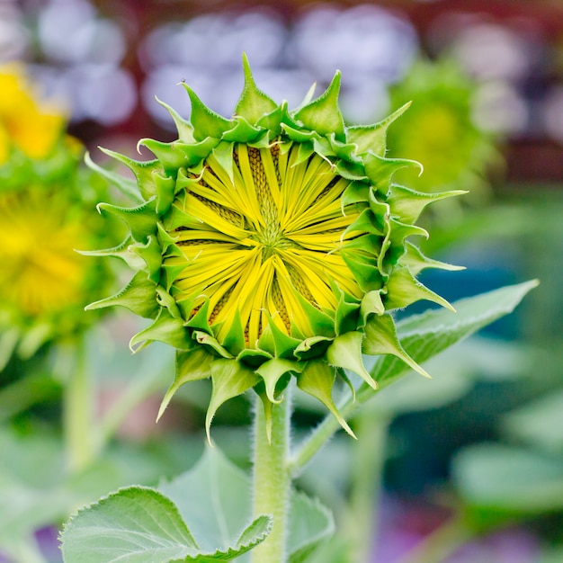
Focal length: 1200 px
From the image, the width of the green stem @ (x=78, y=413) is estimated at 0.014 m.
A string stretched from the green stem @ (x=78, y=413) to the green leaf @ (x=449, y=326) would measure 0.231 m.
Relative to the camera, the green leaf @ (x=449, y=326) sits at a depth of 0.381 m.
